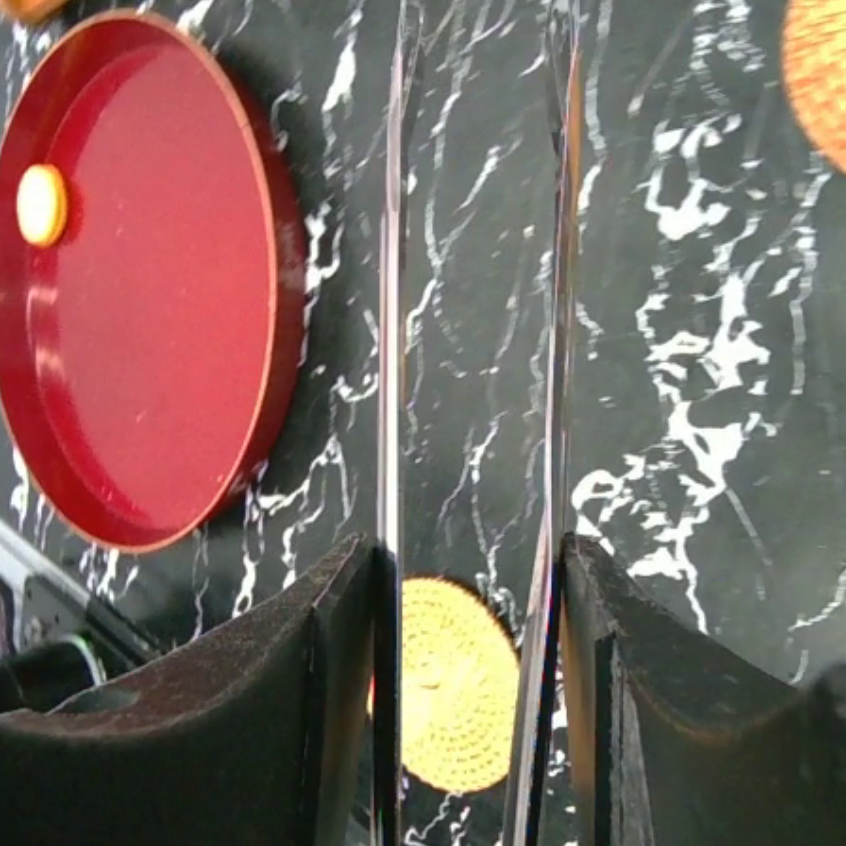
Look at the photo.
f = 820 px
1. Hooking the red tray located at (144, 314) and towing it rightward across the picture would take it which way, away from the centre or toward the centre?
toward the centre
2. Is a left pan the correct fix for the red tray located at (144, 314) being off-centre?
yes
